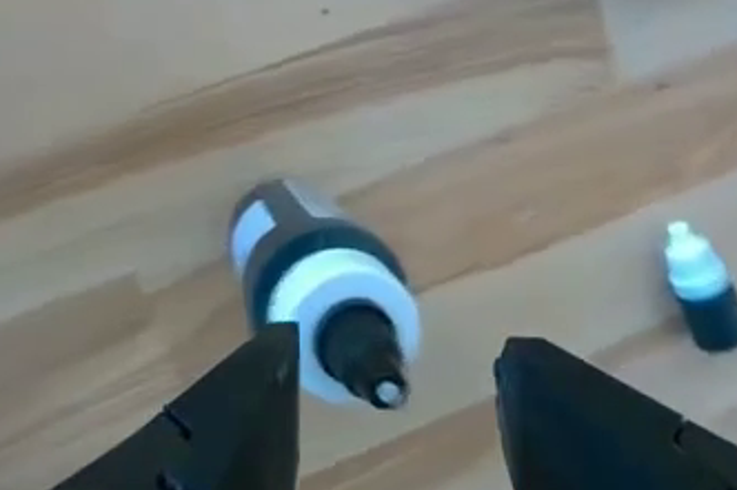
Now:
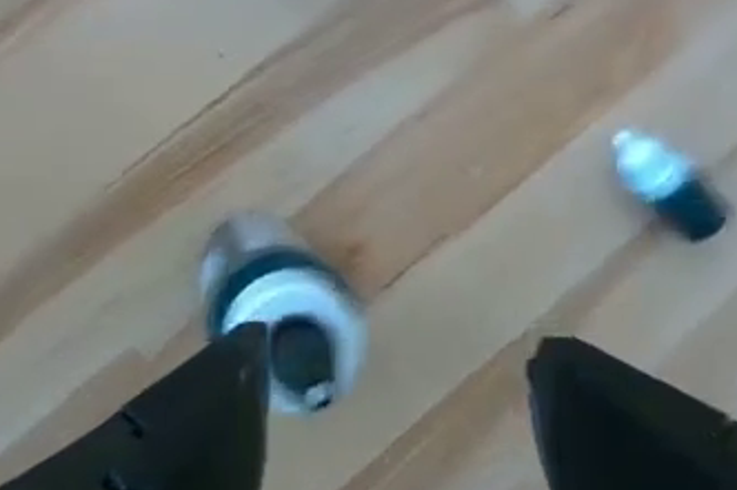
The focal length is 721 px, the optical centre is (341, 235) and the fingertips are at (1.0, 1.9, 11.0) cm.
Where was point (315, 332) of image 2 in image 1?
[386, 323]
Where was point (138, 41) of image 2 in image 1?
out of view
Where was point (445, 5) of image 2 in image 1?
[557, 41]
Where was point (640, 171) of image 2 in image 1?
[684, 266]
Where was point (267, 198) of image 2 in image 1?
[318, 171]
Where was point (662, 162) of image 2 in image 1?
[708, 265]
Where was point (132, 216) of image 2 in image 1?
[176, 142]
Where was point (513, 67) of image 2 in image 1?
[599, 125]
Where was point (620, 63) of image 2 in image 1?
[697, 156]
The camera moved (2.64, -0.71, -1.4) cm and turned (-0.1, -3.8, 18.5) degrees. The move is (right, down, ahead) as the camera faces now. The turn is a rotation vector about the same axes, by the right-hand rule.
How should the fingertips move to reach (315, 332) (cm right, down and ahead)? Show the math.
Same point in image 1: (386, 323)
Lens distortion: small
Corrected for the turn = (386, 323) rotated by (0.1, 3.8, -18.5) degrees = (459, 296)
Disparity in x = 459 - 315 = 144 px
Pixels from centre = 459 - 341 = 118 px
Depth = (focal length * move right - pixels from centre * move ahead) / disparity = (721 * 2.64 - 118 * (-1.4)) / 144 = (1903.44 - (-165.2)) / 144 = 2068.64 / 144 = 14.4 cm
Right of the camera = (x - centre x) * depth / focal length = (315 - 341) * 14.4 / 721 = -0.5 cm
Down from the camera = (y - centre y) * depth / focal length = (332 - 235) * 14.4 / 721 = 1.9 cm
From the fingertips = (right, down, depth) - fingertips = (-0.5, 1.9, 14.4) - (1.0, 1.9, 11.0) = (-1.5, 0.0, 3.4) cm
Would closing now pinch that exact spot? no
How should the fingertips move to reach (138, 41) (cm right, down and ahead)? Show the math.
Same point in image 1: out of view, so can't triangulate
Estimated depth: about 21.9 cm
Right of the camera = (x - centre x) * depth / focal length = (138 - 341) * 21.9 / 721 = -6.2 cm
Down from the camera = (y - centre y) * depth / focal length = (41 - 235) * 21.9 / 721 = -5.9 cm
From the fingertips = (right, down, depth) - fingertips = (-6.2, -5.9, 21.9) - (1.0, 1.9, 11.0) = (-7.2, -7.8, 10.9) cm
Would closing now pinch that exact spot? no
